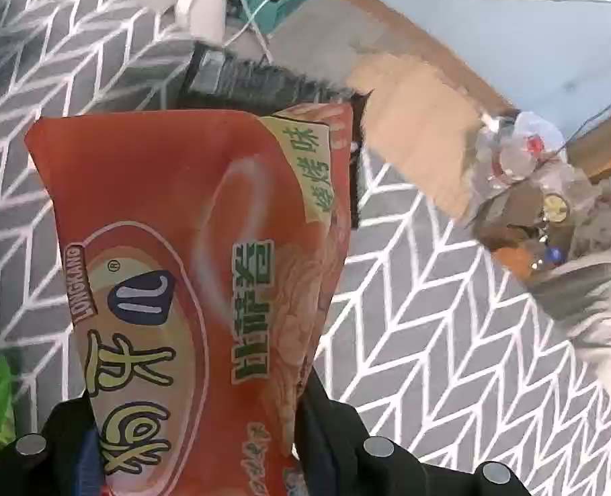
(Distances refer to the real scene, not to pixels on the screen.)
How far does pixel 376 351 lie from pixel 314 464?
141 mm

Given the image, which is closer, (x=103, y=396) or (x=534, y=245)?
(x=103, y=396)

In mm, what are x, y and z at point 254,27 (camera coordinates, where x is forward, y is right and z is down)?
(986, -106, -583)

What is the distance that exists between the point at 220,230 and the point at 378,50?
125.3 centimetres

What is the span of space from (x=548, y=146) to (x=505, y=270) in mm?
1042

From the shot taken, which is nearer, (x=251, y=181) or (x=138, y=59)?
(x=251, y=181)

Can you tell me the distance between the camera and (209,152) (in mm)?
93

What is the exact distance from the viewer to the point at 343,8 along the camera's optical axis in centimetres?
117.1

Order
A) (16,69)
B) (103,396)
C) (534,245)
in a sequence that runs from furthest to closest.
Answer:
1. (534,245)
2. (16,69)
3. (103,396)

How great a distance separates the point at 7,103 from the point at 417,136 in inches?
42.36

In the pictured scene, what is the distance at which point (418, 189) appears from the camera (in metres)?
0.25

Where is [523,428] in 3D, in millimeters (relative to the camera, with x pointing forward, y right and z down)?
(236, 156, 116)

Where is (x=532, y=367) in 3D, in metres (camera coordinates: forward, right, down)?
(0.246, 0.160, 0.076)

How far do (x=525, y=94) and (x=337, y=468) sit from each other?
1.35 metres

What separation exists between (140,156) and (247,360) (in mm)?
53

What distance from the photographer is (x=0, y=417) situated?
0.14 metres

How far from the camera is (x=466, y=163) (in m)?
1.15

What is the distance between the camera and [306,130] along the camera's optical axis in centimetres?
10.3

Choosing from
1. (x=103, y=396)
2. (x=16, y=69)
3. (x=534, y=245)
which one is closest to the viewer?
(x=103, y=396)

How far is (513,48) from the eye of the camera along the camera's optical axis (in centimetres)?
100.5

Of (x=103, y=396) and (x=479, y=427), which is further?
(x=479, y=427)

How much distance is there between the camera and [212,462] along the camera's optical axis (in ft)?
0.28

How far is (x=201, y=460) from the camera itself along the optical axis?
0.278ft
